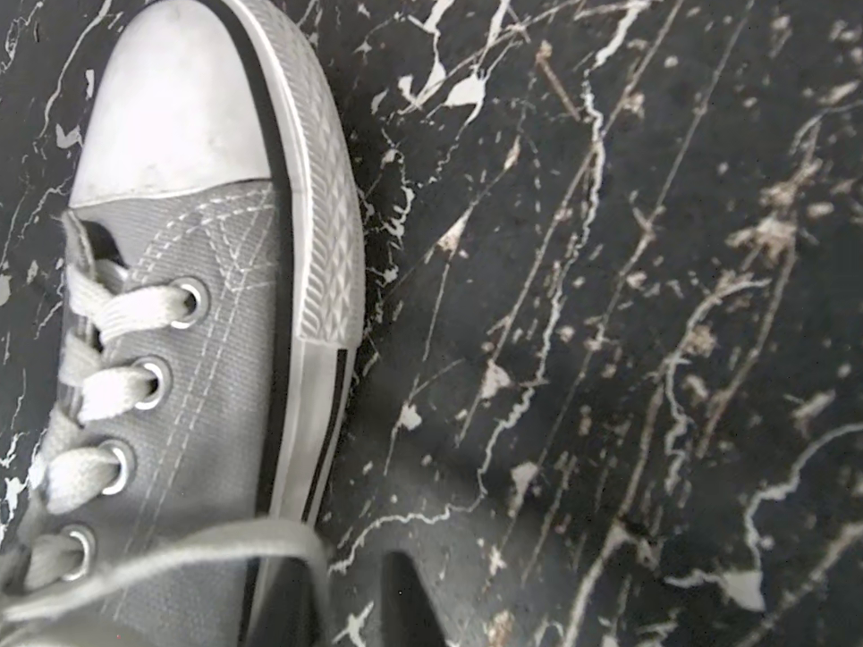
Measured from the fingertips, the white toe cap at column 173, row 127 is 4 in away.
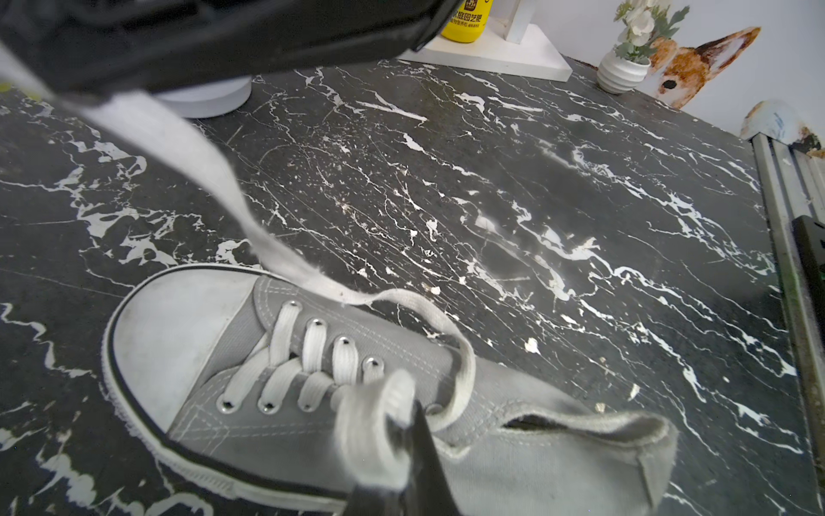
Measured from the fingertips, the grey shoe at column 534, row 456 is 3 in away.
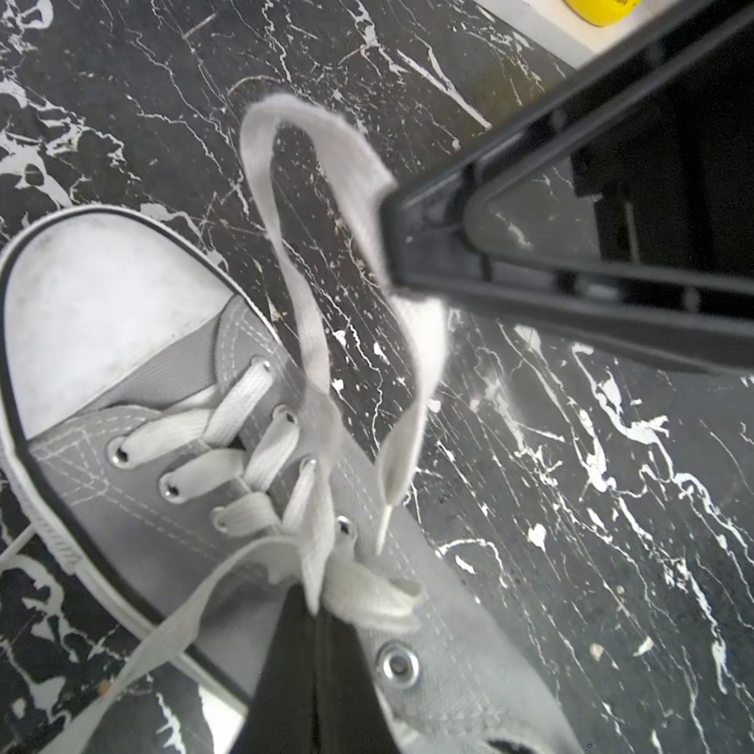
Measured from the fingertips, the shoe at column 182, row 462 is 2 in away.
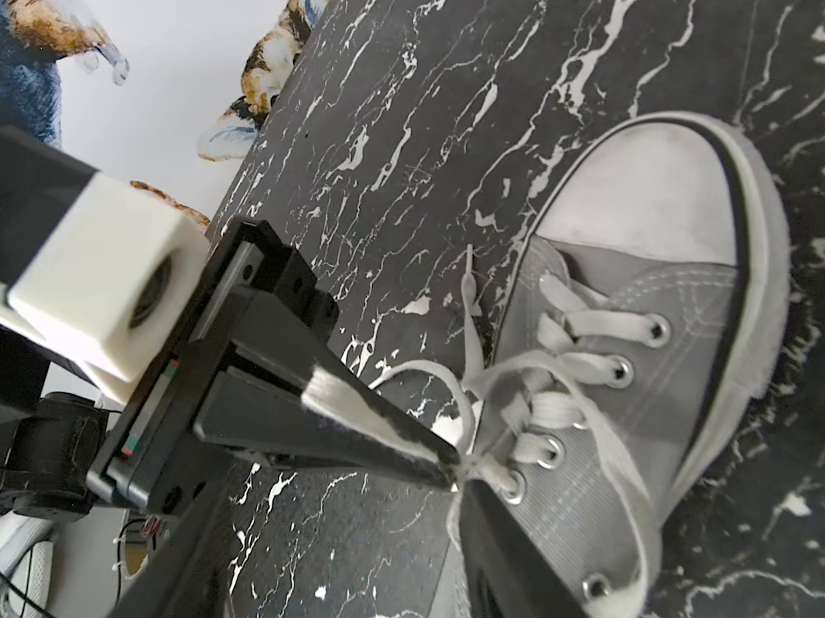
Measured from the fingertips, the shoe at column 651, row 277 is 5 in away.
